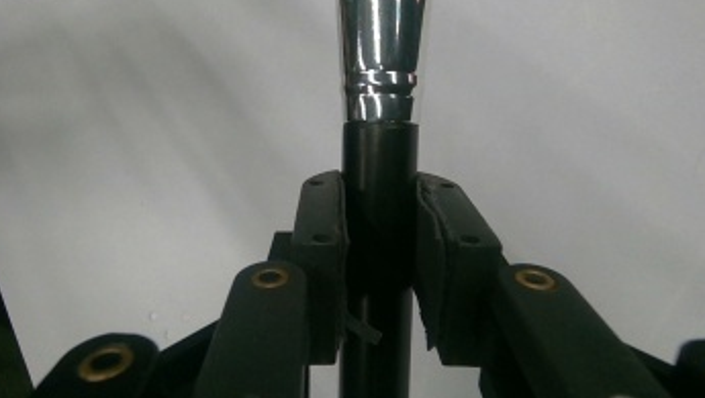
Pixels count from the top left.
Pixel (640, 78) is at a depth of 19.6 cm.
From where the picture was taken, pixel (424, 103) is about 20.9 cm away.
The z-distance from the camera to pixel (125, 25) is 27.0 cm.
Looking through the camera, pixel (50, 233) is about 21.0 cm away.
